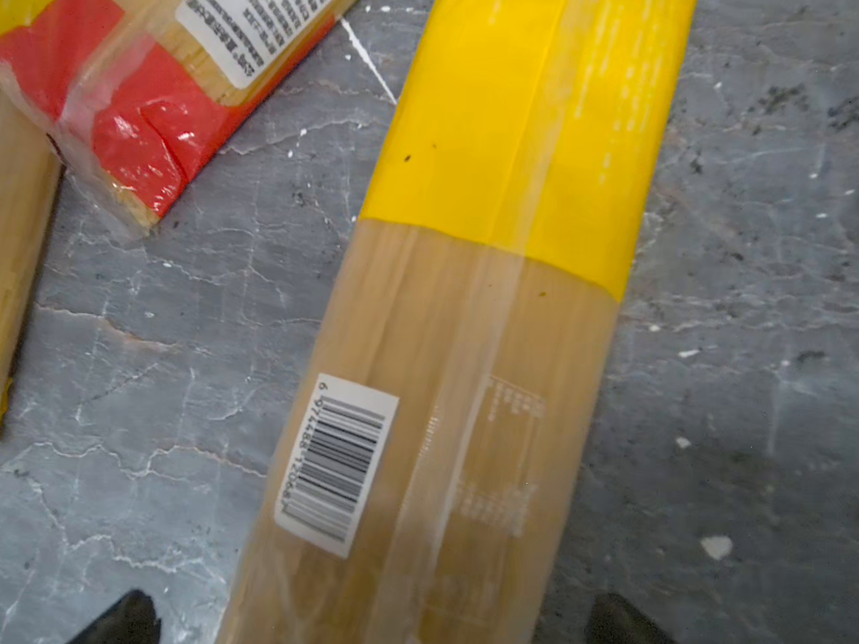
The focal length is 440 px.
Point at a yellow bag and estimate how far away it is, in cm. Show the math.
Location: (454, 346)
Edge pixels: (324, 319), (589, 421)
Size in pixels = √((589 − 324)² + (421 − 319)²) = 284 px
Physical size ≈ 7.8 cm
Depth = focal length × physical size ÷ size in pixels = 440 × 7.8 ÷ 284 = 12.1 cm
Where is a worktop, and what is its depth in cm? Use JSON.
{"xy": [798, 305], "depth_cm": 13.5}
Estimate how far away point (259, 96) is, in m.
0.17
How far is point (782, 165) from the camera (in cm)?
14.5
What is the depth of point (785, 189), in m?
0.14
